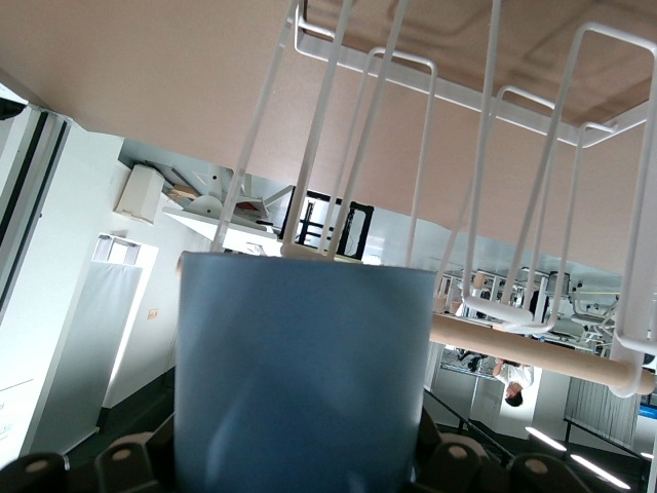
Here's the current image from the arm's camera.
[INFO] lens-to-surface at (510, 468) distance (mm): 104
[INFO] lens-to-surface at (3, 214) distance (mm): 557
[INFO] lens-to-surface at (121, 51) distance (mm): 349
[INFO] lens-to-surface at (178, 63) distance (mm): 346
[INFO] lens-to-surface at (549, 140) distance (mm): 196
